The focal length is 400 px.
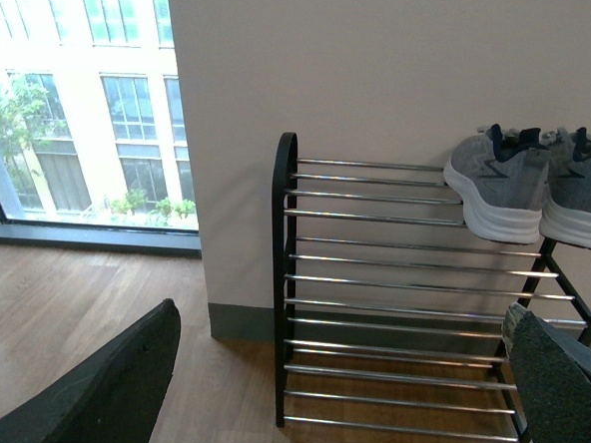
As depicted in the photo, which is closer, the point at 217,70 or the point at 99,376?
the point at 99,376

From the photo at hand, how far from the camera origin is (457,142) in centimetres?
59.5

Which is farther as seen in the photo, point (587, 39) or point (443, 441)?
point (443, 441)

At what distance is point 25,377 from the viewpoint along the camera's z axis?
2.888 ft

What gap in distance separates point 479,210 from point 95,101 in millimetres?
1123

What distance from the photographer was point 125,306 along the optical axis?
1.08 meters

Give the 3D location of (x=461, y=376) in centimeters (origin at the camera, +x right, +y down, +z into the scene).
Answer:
(35.2, 32.8, 82.4)

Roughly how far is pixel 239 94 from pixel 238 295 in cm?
37.7

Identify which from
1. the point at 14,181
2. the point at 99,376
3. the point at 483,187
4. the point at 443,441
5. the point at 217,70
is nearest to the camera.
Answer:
the point at 99,376

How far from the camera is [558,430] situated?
3.09 inches

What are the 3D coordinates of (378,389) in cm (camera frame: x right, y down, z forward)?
(17.2, 34.8, 81.0)

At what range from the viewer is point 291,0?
53.9cm

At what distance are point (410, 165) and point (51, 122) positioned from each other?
3.723 feet

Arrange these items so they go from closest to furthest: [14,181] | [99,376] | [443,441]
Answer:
[99,376]
[443,441]
[14,181]

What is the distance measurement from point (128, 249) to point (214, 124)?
0.81 meters

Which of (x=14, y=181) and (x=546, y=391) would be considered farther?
(x=14, y=181)

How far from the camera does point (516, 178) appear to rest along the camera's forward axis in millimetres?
429

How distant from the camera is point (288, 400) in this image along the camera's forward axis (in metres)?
0.79

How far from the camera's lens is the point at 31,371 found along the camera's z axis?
0.89 meters

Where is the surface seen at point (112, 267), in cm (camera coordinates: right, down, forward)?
(-56.8, 14.4, 123.7)

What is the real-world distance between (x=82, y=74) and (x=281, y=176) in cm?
94.8

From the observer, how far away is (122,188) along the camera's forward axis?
132.1 cm

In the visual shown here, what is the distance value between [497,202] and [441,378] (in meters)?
0.52
